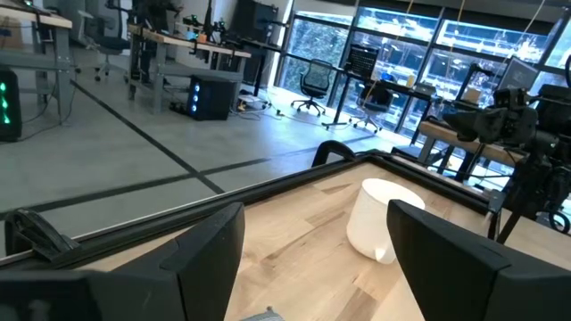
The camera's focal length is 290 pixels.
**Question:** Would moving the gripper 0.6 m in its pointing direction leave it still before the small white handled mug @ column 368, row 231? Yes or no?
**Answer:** No.

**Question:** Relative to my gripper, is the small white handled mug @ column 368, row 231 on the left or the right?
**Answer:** Right.

